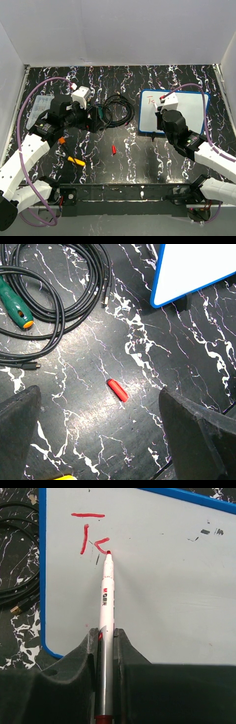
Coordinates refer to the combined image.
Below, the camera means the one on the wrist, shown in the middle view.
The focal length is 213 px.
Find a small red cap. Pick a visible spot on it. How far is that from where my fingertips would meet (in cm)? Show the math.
Where the fingertips would meet: at (99, 389), depth ~ 14.9 cm
Small red cap: at (118, 390), depth ~ 34.3 cm
Ahead = object depth - fingertip depth = 34.3 - 14.9 = 19.4 cm
Right of the fingertips ~ 2.7 cm
Down from the fingertips ~ 2.4 cm
Total distance = sqrt(ahead**2 + right**2 + down**2) = sqrt(19.4**2 + 2.7**2 + 2.4**2) = 19.7 cm
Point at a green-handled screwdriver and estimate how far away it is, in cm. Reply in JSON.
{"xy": [12, 301], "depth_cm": 29.3}
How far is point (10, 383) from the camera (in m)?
0.305
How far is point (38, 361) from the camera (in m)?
0.320
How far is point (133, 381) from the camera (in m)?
0.363
